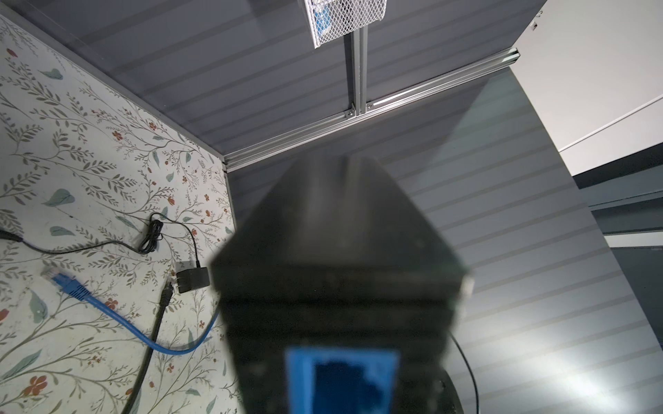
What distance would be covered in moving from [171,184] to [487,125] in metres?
0.84

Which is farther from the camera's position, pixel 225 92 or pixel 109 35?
pixel 225 92

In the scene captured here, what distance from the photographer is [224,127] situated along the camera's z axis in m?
0.64

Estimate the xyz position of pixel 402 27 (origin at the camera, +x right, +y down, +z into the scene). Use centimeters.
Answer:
(15.5, -36.9, 51.0)

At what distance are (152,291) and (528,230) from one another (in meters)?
0.85

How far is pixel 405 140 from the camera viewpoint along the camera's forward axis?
2.360ft

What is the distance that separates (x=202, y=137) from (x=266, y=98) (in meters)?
0.22

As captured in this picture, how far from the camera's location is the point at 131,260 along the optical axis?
13.34 inches

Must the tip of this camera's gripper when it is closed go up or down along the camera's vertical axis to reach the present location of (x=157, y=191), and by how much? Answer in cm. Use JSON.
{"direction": "up", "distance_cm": 7.8}

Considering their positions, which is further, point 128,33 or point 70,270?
point 128,33

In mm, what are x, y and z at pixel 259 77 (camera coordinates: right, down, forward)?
(-161, -273, 521)

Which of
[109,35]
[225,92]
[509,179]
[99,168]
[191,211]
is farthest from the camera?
[509,179]

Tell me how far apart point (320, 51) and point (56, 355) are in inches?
23.29

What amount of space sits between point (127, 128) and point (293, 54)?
338 millimetres

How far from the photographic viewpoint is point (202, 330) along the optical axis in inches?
16.97

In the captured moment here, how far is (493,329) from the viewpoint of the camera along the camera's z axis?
1.959 feet

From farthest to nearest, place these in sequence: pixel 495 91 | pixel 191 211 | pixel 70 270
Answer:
pixel 495 91, pixel 191 211, pixel 70 270

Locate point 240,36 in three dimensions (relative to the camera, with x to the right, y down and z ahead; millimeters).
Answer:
(-168, -294, 427)

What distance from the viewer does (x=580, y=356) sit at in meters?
0.56

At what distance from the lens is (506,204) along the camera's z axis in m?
0.65

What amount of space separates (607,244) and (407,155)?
541mm

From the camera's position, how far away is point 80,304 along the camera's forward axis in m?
0.27

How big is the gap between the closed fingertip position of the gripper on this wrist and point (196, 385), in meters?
0.43

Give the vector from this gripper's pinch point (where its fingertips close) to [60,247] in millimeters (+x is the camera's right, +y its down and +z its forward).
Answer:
(-308, -8, 170)

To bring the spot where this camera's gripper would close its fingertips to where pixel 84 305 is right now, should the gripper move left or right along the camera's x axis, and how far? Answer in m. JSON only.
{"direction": "left", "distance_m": 0.287}

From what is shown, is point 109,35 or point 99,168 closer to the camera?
point 99,168

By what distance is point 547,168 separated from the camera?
0.65 m
